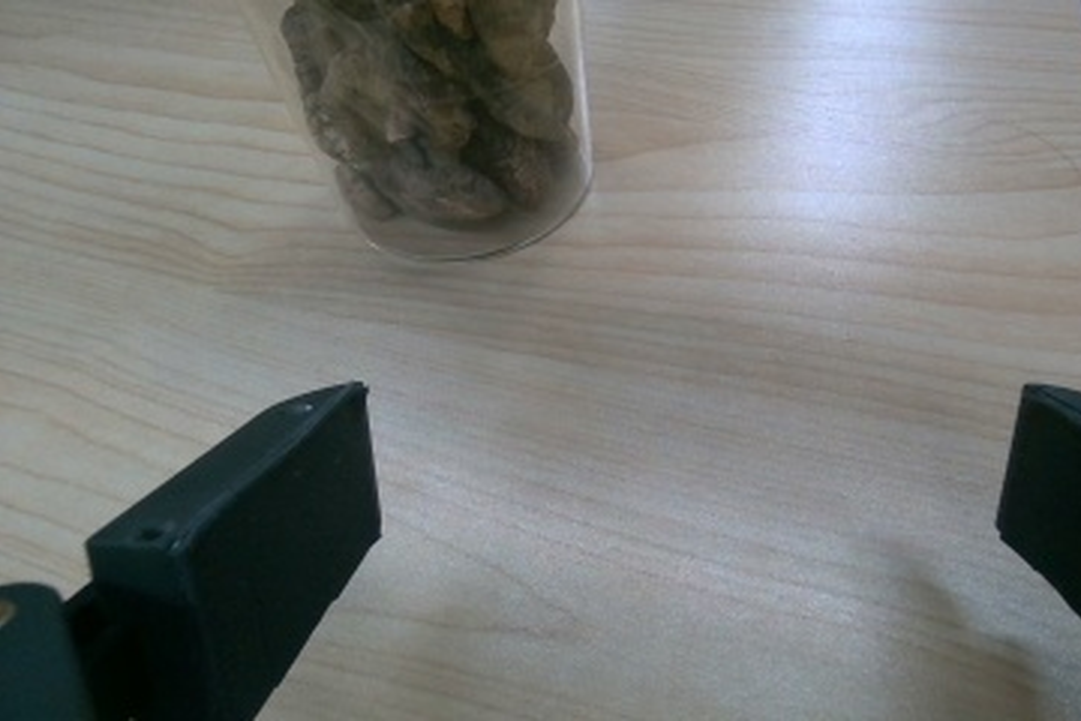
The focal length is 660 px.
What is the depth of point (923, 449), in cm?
12.1
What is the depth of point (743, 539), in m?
0.112
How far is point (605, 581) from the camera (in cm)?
10.9
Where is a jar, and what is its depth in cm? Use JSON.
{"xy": [433, 85], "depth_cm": 11.8}
